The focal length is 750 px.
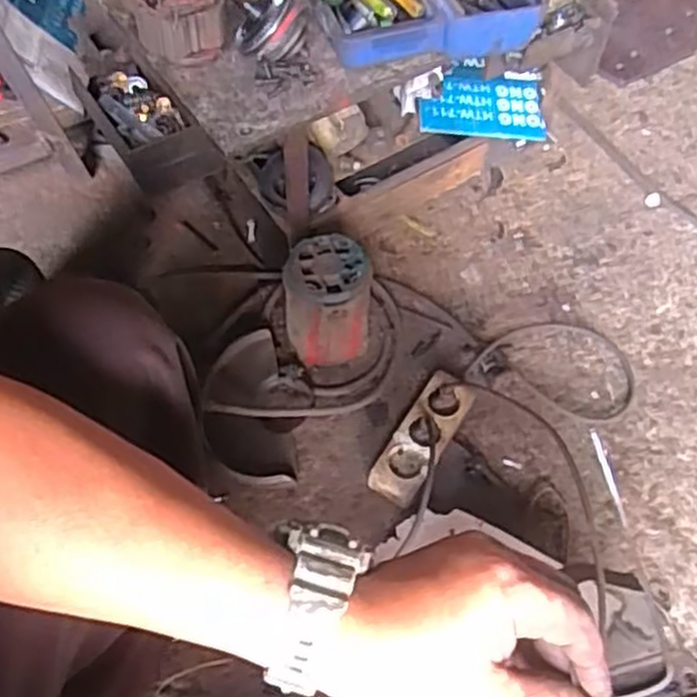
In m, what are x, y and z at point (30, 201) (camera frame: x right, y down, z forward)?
(-0.461, -0.217, 1.068)

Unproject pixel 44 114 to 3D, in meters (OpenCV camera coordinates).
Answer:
(-0.416, -0.323, 0.991)

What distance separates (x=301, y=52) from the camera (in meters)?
0.775

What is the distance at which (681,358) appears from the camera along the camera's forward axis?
0.977m

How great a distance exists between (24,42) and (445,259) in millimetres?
703

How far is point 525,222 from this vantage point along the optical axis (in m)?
1.082

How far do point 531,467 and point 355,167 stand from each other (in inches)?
17.26

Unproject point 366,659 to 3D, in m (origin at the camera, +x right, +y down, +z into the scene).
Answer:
(0.008, 0.134, 0.353)

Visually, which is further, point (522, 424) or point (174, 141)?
point (522, 424)

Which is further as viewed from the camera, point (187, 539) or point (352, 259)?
point (352, 259)

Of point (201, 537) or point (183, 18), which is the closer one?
point (201, 537)

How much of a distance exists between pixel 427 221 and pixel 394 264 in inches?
3.63

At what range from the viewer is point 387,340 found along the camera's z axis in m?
0.967

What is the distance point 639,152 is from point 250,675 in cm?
93.9

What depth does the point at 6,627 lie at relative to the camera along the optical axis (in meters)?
0.442

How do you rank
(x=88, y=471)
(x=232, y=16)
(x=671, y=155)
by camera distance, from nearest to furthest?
(x=88, y=471) < (x=232, y=16) < (x=671, y=155)

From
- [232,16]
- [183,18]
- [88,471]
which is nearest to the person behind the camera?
[88,471]

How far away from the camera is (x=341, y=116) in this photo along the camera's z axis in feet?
2.905

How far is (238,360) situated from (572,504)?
1.375 feet

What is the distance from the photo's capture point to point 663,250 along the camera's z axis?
106.5cm

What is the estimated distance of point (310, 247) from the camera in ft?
2.803

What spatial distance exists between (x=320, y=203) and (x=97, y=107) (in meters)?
0.294

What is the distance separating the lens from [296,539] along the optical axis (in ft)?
1.220
